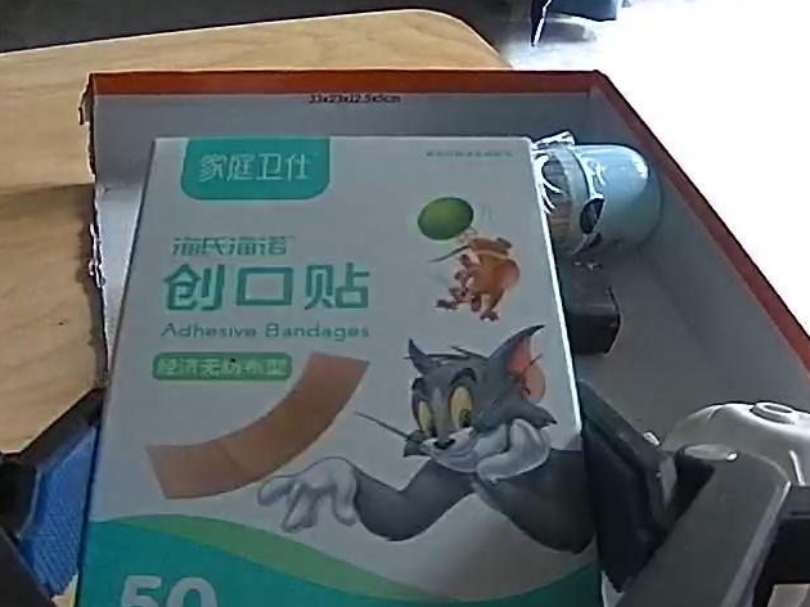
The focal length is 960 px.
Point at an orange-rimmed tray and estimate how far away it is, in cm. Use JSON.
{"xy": [705, 298], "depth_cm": 35.3}
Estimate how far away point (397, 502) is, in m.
0.119
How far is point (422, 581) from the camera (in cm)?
11.1
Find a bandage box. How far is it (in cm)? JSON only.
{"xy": [341, 374], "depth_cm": 13.3}
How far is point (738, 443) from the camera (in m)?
0.244
